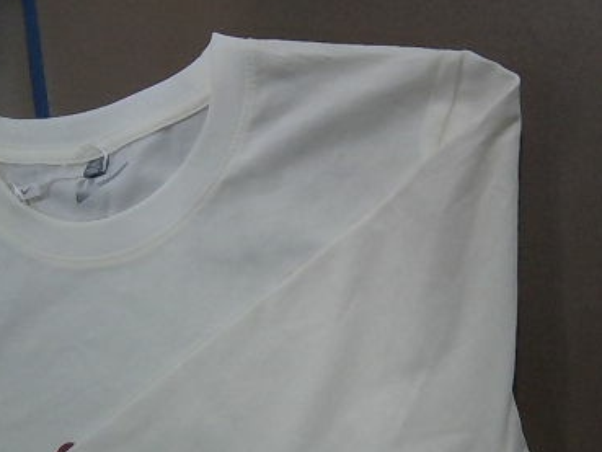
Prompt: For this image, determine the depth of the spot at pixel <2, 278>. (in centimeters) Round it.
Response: 44

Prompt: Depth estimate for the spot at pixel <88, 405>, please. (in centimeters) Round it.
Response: 41

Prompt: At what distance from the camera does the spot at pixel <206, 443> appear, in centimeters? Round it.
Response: 37

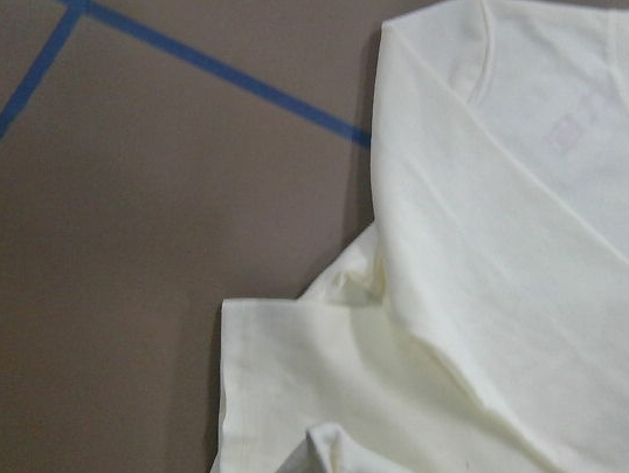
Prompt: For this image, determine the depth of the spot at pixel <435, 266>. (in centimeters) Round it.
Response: 34

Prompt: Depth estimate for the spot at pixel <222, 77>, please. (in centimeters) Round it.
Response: 34

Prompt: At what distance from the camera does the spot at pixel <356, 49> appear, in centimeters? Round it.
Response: 36

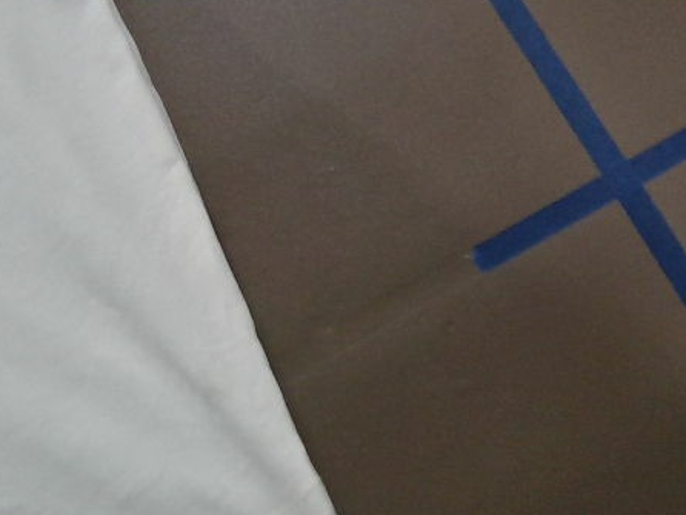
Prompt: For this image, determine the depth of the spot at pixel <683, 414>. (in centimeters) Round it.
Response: 25

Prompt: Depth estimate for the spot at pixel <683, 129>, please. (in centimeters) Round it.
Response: 26

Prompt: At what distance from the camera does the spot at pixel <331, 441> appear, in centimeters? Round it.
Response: 26

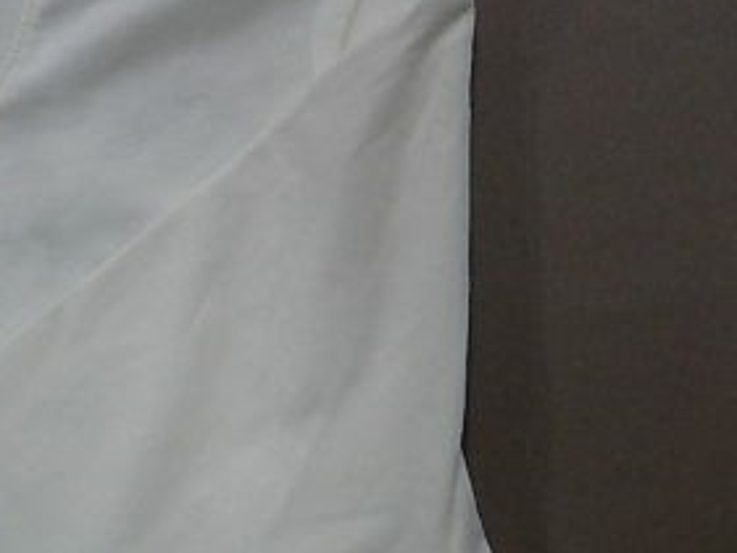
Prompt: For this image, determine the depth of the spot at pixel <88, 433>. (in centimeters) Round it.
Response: 36

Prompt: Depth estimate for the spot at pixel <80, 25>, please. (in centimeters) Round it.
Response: 37

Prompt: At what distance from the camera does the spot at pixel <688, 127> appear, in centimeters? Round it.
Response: 33

